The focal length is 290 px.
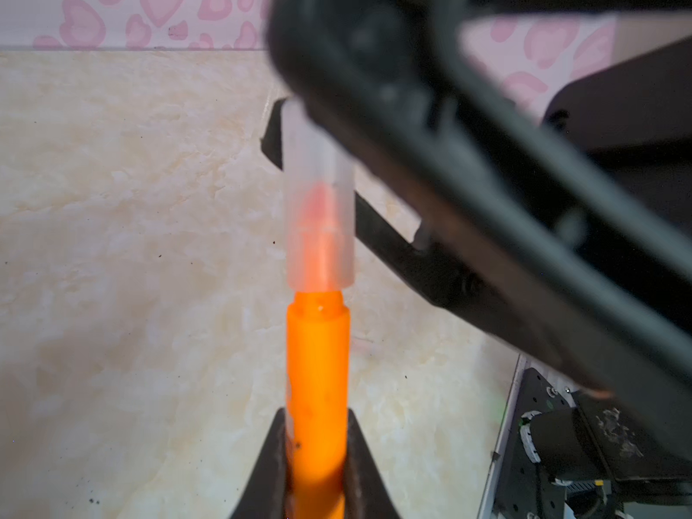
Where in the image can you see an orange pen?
[316,359]

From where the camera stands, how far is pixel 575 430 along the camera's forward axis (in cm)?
32.2

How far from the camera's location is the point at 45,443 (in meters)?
0.170

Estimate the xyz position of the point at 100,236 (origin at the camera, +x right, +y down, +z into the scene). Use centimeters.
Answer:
(-23.5, -2.1, 25.1)

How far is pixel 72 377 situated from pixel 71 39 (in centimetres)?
45.9

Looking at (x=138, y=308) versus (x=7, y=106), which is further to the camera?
(x=7, y=106)

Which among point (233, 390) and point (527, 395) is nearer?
point (233, 390)

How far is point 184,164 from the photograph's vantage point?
13.53 inches

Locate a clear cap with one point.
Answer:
(320, 202)

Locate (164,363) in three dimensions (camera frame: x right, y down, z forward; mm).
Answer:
(-153, 82, 228)

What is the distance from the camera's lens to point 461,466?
31.8 centimetres

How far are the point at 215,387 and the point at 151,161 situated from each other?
10.15 inches

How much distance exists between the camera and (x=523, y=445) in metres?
0.357

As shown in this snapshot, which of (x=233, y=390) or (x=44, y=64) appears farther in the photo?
(x=44, y=64)

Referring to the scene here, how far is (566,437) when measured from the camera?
325 millimetres

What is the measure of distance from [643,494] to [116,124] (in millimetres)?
623

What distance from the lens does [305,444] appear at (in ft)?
0.211

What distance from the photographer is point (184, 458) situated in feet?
0.670

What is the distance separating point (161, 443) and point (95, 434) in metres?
0.045
